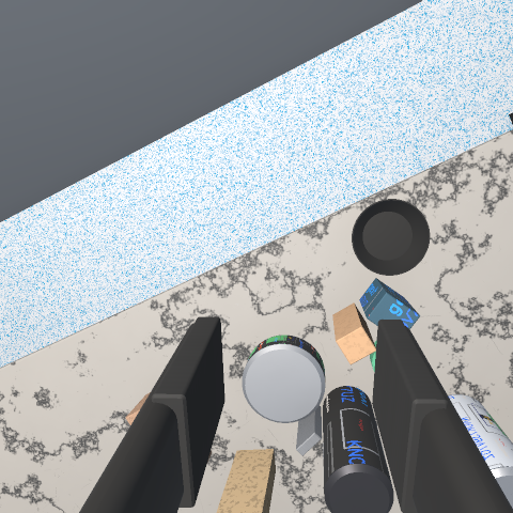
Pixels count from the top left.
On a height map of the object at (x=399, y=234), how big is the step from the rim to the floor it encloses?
0.018 m

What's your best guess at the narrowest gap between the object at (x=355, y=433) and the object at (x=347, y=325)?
0.056 m

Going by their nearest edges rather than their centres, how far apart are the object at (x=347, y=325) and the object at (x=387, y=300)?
0.006 m

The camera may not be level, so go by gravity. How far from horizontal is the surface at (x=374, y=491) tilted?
0 deg

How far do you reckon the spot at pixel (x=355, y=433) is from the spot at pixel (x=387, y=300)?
0.116 m

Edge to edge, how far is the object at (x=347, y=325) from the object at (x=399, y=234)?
0.040 m

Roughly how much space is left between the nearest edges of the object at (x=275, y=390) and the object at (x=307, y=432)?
0.004 m

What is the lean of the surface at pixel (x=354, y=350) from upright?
90 deg

